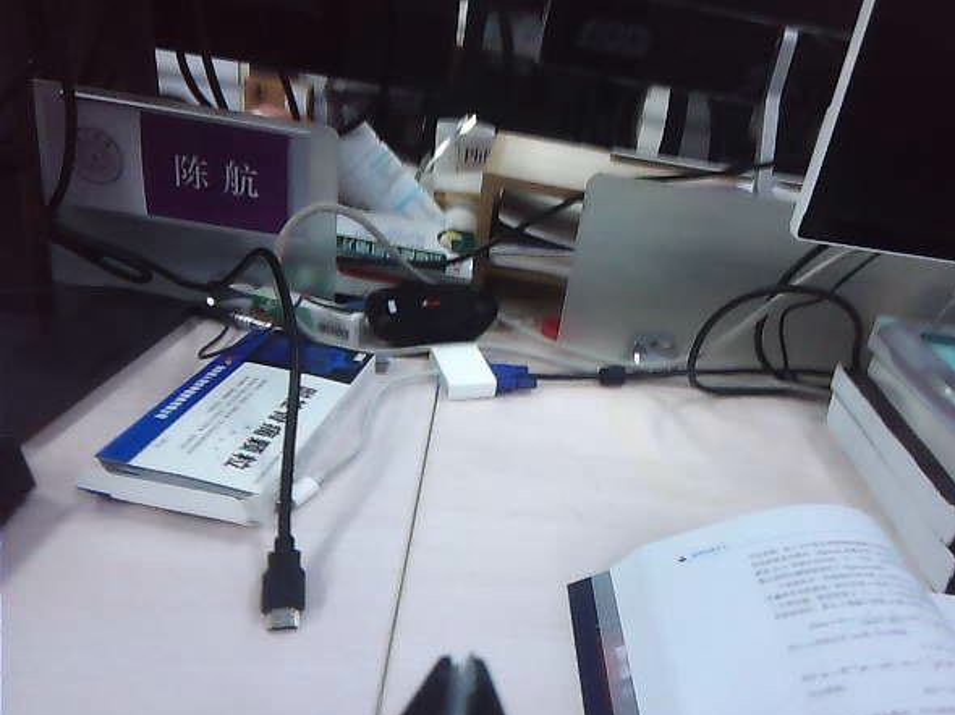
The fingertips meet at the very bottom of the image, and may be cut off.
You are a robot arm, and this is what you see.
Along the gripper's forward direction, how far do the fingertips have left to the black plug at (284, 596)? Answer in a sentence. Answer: The remaining forward travel before the fingers are even with the black plug at (284, 596) is 19.2 centimeters.
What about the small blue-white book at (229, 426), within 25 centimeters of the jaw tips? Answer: no
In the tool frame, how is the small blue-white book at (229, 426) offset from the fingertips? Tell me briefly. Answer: You'd move 17.4 centimeters left, 15.3 centimeters down and 30.7 centimeters forward.
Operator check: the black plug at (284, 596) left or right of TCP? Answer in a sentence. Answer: Measured against the claw, the black plug at (284, 596) lies left.
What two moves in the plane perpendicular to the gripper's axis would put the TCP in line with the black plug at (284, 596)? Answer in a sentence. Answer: It's 11.0 centimeters left and 17.6 centimeters down in the gripper's frame.
